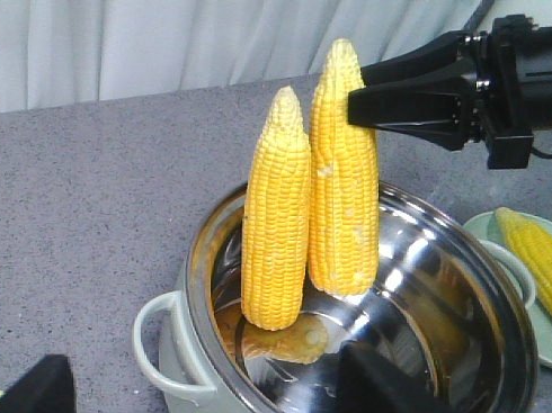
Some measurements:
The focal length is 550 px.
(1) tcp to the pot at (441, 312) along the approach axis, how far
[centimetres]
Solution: 27.6cm
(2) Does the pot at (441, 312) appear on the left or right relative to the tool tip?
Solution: right
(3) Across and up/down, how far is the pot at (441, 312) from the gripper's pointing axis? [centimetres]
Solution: right by 18.6cm, then down by 13.4cm
